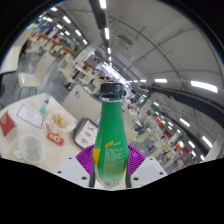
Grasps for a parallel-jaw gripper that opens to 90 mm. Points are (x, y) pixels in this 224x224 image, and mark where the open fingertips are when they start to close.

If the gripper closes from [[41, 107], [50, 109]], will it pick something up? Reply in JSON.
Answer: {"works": false, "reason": "slips"}

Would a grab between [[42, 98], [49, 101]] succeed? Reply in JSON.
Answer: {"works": true}

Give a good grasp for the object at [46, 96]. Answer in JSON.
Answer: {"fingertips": [[42, 98], [50, 102]]}

